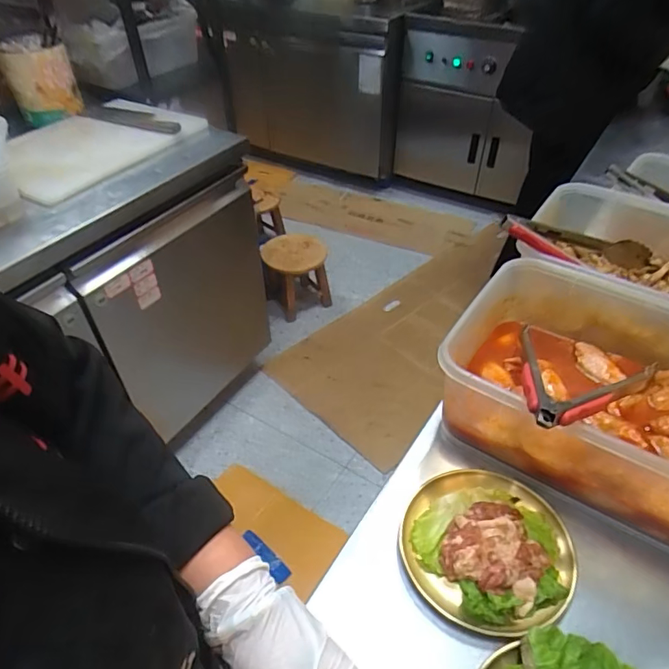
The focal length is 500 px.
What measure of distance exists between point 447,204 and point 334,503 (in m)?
1.509

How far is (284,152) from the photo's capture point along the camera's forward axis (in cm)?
267.5

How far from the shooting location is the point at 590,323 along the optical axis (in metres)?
0.650

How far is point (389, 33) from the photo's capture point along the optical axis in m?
1.874

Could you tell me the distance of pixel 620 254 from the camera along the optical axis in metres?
0.753

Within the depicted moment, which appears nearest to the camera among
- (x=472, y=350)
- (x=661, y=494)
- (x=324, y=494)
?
(x=661, y=494)

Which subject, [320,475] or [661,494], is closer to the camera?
[661,494]

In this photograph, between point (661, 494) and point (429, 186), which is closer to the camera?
point (661, 494)

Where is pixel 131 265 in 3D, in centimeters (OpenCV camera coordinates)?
(-43.4, -14.4, 108.0)

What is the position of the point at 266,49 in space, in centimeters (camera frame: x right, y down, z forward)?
(-28.9, -119.0, 220.4)

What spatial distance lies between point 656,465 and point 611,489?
0.267 ft

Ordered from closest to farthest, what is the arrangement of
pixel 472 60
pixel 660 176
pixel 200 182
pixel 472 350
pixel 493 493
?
pixel 493 493 < pixel 472 350 < pixel 660 176 < pixel 200 182 < pixel 472 60

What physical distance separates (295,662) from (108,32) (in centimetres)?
154.6

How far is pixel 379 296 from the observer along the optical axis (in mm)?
2004

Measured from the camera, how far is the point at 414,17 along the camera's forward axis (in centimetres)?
186.6

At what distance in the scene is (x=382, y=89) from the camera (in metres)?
2.118

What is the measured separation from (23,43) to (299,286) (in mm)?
1096

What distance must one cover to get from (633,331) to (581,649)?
386 millimetres

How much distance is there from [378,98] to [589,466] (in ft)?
6.584

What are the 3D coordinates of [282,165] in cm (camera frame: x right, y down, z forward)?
(-26.4, -84.6, 260.2)

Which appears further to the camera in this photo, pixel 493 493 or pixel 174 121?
pixel 174 121

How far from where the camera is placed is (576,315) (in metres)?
0.651

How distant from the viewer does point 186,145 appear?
1221mm
